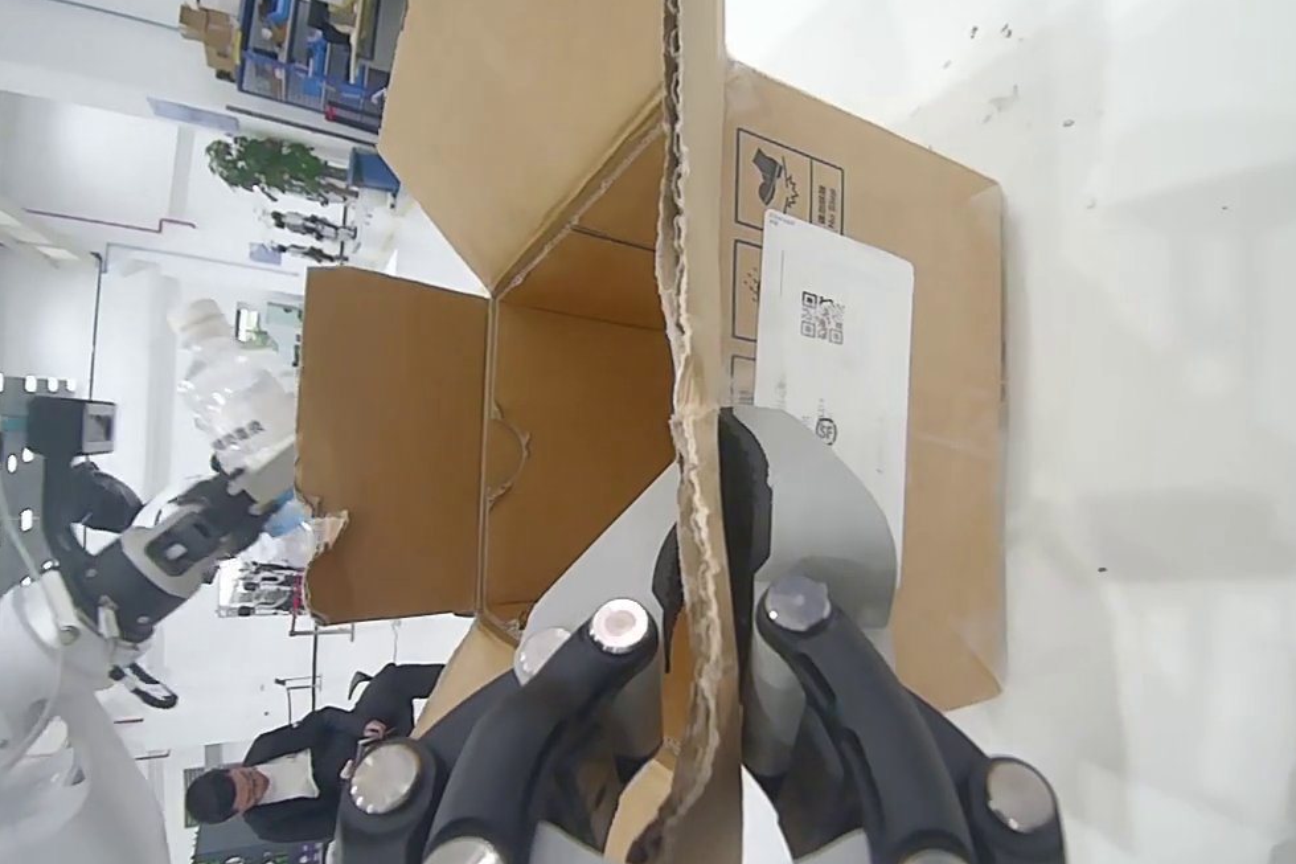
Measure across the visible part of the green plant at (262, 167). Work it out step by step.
Real size ≈ 98.0 cm
Endpoints: (209, 166), (334, 170)
Apparent size = sqrt((334 - 209)^2 + (170 - 166)^2) = 125 px
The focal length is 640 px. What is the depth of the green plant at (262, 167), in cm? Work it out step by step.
Distance = focal length * real size / apparent size = 640 * 98.0 / 125 = 501.8 cm
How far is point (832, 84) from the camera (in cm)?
39.3
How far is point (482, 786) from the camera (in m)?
0.065
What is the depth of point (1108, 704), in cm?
24.2
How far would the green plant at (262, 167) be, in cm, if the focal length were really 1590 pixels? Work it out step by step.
Distance = focal length * real size / apparent size = 1590 * 98.0 / 125 = 1246.6 cm
